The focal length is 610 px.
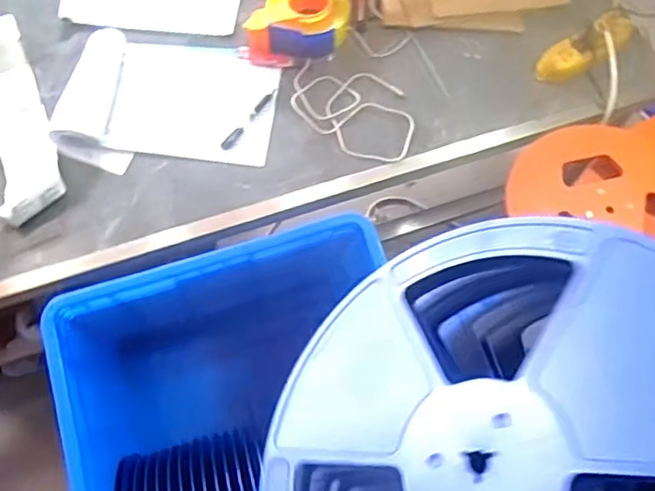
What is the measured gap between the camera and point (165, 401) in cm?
118.3

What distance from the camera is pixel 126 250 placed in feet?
2.93

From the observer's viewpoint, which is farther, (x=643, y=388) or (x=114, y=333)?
(x=114, y=333)

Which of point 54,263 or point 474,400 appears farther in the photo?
point 54,263

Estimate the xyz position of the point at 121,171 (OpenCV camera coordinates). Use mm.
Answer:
(-324, -115, 941)

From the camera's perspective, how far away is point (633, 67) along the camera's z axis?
1.08m

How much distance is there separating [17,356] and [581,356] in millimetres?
1137

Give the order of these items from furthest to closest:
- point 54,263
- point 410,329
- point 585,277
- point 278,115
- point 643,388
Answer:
point 278,115 → point 54,263 → point 410,329 → point 585,277 → point 643,388

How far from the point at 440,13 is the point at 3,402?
45.90 inches

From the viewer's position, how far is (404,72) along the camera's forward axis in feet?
3.45

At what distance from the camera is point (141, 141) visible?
37.93 inches

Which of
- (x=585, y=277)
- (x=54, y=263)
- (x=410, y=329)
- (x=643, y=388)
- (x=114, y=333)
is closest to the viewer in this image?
(x=643, y=388)

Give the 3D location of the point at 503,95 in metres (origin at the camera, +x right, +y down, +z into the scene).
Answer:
(0.294, -0.251, 1.035)

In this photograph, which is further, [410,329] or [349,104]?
[349,104]

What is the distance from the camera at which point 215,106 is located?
1002mm

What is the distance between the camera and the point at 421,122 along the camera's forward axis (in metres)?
1.01

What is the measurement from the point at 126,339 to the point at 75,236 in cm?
30.0

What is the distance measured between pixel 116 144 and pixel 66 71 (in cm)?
17.3

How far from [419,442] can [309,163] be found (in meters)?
0.64

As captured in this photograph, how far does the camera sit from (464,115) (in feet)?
3.34

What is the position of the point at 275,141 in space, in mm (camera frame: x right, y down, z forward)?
(-85, -168, 974)

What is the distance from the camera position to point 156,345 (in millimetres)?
1167

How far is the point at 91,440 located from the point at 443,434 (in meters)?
0.62
